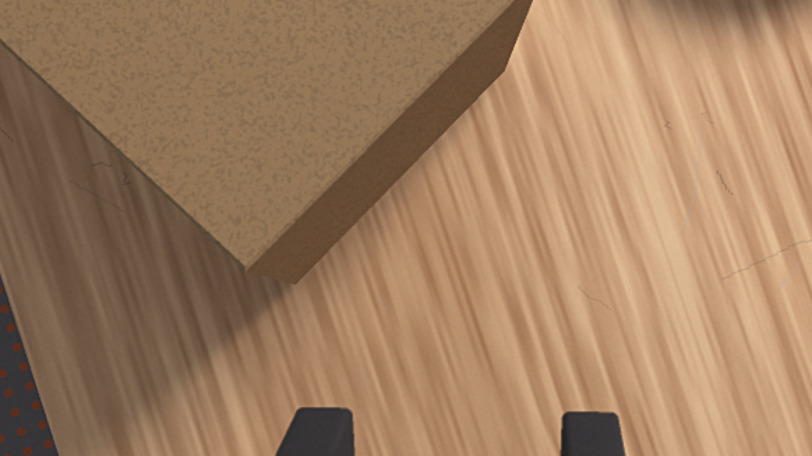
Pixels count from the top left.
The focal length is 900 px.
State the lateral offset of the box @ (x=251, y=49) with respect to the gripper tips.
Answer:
Roughly 4.8 cm left for the box.
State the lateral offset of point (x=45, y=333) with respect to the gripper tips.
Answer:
Roughly 13.2 cm left for point (x=45, y=333).
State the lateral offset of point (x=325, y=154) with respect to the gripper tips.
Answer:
Roughly 3.2 cm left for point (x=325, y=154).
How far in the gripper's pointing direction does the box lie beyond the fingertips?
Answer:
Approximately 7.0 cm.
